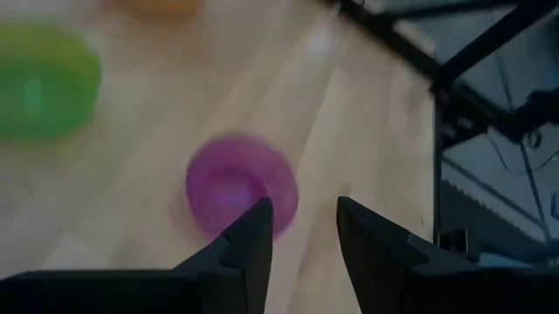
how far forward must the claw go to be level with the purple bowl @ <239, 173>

Around 8.2 in.

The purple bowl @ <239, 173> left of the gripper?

Yes.

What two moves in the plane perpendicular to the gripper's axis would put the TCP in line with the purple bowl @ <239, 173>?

Left by 2.3 in; down by 2.8 in.

